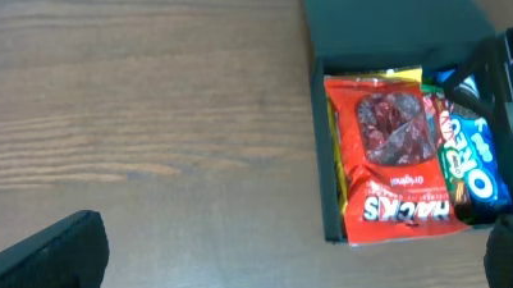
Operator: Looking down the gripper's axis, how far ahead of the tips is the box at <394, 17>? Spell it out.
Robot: thirty-eight centimetres
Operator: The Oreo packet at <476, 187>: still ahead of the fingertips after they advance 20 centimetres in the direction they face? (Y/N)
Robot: Y
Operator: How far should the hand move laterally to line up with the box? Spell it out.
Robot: eleven centimetres to the right
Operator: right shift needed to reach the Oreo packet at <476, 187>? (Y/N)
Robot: Y
